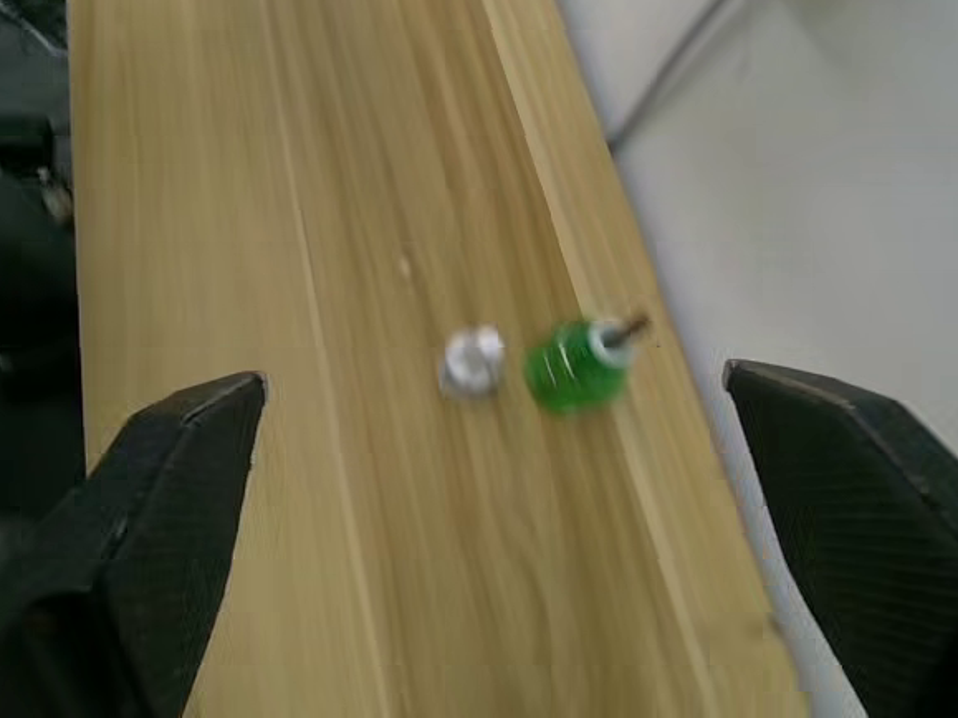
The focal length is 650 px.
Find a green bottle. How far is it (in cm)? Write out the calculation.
Pixel: (579, 369)
Endpoints: (524, 370), (630, 362)
Apparent size = sqrt((630 - 524)^2 + (370 - 362)^2) = 106 px
Actual size ≈ 4.9 cm
Depth = focal length * actual size / apparent size = 650 * 4.9 / 106 = 30.0 cm
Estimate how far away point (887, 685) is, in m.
0.07
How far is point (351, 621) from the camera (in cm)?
25.2
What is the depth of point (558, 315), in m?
0.33
